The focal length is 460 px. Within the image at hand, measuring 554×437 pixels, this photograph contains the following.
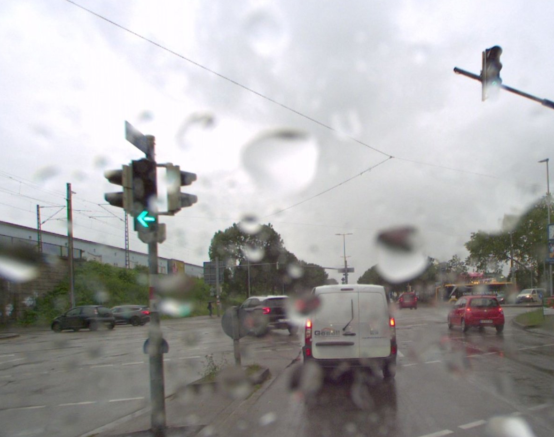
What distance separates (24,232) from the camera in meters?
84.1

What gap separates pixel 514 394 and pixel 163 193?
5.68 metres

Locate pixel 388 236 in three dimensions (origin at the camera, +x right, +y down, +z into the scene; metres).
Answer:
(1.95, 0.29, 7.74)

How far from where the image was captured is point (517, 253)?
228 feet

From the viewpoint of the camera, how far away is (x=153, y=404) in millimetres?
5365

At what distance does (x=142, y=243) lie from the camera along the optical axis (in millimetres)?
5746

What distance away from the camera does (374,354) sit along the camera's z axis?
747 cm

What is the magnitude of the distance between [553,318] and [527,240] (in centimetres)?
5596

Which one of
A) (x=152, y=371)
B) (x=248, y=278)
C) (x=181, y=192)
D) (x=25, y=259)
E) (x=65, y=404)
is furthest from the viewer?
(x=248, y=278)

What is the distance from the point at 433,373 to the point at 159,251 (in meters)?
5.55

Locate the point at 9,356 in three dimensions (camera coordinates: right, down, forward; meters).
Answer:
(-8.48, 4.44, 15.57)

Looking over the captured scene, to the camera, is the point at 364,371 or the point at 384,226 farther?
the point at 384,226

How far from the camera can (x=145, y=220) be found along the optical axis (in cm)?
565

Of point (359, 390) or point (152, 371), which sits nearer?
point (152, 371)

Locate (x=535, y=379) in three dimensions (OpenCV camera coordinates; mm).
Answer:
(4481, 2710, 7028)

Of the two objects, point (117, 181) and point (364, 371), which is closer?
point (117, 181)

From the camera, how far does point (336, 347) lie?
7.57 metres

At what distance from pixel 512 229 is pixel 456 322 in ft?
193

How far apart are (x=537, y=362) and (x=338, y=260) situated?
16.8ft

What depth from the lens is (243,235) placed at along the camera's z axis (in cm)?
6684

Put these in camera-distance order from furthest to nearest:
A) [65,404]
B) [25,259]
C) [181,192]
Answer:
1. [25,259]
2. [65,404]
3. [181,192]

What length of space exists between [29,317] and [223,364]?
124 feet

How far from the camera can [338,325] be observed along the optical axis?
25.1 feet
